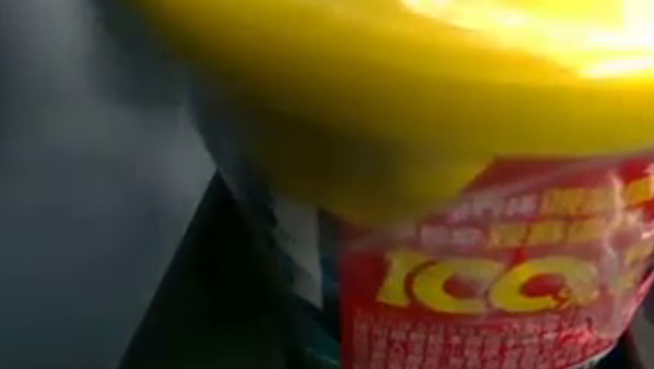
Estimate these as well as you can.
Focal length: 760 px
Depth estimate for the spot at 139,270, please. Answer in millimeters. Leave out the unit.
268

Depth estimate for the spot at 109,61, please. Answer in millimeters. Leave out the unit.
334

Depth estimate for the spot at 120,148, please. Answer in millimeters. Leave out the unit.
302

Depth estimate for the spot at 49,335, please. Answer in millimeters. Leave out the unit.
257

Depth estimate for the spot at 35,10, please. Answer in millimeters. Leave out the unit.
361

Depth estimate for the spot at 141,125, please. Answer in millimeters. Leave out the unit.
309

